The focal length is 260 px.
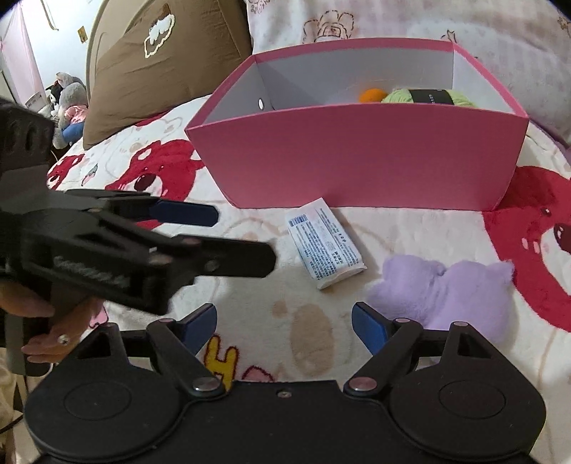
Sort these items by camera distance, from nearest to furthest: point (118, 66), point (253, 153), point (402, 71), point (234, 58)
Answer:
1. point (253, 153)
2. point (402, 71)
3. point (234, 58)
4. point (118, 66)

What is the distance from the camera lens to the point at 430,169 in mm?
176

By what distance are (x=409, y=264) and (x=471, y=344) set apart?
0.093 m

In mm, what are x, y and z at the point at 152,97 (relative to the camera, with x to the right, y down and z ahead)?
(-318, -361, 512)

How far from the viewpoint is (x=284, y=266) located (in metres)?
0.219

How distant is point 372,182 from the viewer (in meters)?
0.205

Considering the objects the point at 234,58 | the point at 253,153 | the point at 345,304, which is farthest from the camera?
the point at 234,58

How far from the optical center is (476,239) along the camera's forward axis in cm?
18.1

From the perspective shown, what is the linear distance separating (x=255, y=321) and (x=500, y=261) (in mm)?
203

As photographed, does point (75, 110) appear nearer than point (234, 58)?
No

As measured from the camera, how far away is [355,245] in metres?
0.213

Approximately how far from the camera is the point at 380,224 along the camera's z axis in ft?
0.716

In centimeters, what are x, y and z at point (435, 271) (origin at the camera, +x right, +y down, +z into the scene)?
(9.7, 1.6, 15.1)

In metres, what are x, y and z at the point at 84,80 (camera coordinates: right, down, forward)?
(-1.000, -0.833, 0.844)

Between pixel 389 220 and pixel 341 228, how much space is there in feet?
0.161

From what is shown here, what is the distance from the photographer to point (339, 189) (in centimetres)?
22.3

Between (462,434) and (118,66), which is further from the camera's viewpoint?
(118,66)

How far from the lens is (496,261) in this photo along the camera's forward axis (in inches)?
6.40

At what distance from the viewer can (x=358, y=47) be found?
0.835 ft

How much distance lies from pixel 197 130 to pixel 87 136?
0.727 metres

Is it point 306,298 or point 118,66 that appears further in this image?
point 118,66

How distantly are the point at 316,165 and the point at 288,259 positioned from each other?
0.265 feet

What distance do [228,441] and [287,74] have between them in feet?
1.268
